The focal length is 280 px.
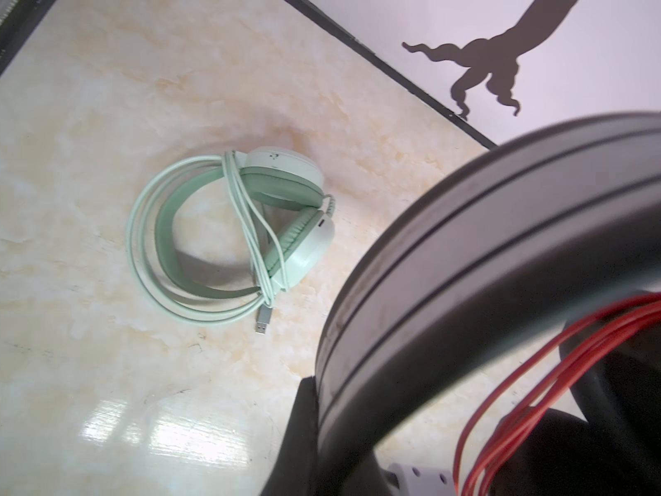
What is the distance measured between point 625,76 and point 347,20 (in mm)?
430

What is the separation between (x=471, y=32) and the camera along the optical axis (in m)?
0.42

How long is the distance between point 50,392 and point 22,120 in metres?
0.27

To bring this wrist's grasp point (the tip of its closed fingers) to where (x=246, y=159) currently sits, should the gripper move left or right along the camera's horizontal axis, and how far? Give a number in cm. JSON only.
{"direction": "left", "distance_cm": 8.9}

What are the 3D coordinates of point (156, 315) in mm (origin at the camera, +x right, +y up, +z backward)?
(-201, -72, -316)

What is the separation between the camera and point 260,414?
1.161 feet

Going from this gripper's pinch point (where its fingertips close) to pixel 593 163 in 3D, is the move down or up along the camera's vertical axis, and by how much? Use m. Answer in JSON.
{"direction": "up", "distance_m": 0.061}

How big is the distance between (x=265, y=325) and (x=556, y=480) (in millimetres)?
291

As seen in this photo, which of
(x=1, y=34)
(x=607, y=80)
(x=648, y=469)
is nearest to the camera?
(x=648, y=469)

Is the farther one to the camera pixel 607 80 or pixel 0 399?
pixel 607 80

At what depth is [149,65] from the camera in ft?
1.08

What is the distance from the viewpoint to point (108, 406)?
295 millimetres

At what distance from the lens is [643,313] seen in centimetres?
11.5

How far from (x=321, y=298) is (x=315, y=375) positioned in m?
0.31

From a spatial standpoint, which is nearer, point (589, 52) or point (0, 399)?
point (0, 399)

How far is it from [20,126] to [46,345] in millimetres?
216

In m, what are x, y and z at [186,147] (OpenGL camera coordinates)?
(-0.181, 0.119, -0.339)

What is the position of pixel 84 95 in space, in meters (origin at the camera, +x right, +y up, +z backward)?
(-0.282, 0.163, -0.301)

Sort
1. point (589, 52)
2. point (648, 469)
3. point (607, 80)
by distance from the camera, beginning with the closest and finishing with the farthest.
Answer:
1. point (648, 469)
2. point (589, 52)
3. point (607, 80)

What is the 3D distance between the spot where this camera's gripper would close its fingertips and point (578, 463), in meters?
0.14

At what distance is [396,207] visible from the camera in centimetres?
45.7

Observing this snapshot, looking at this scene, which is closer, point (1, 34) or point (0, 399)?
point (0, 399)

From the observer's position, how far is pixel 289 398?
36.9cm

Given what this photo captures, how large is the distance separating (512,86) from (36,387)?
0.75 metres

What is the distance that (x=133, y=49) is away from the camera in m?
0.32

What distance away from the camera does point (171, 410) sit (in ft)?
1.04

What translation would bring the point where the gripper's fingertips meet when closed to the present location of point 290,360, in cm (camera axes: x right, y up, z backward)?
(-5.0, -9.2, -27.7)
